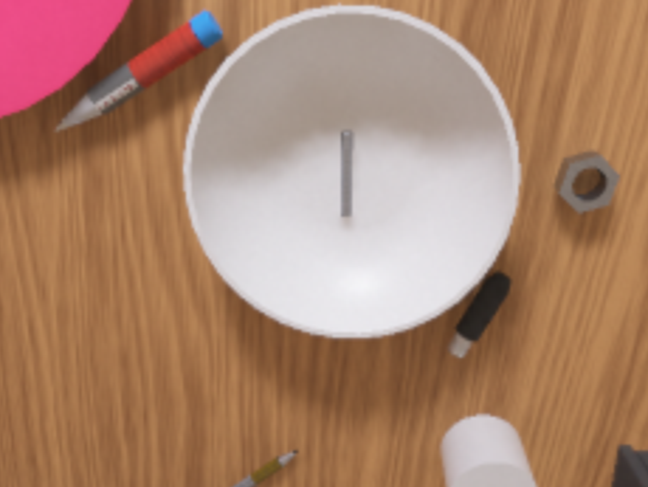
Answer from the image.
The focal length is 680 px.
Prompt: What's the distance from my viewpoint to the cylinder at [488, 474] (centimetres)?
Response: 35.3

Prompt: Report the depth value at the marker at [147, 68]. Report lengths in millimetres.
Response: 331

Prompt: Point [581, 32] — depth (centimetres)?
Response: 32.6

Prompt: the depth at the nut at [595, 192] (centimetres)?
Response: 34.2

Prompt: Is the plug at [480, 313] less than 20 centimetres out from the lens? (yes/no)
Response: No.

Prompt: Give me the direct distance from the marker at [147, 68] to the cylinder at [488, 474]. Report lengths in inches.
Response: 10.5

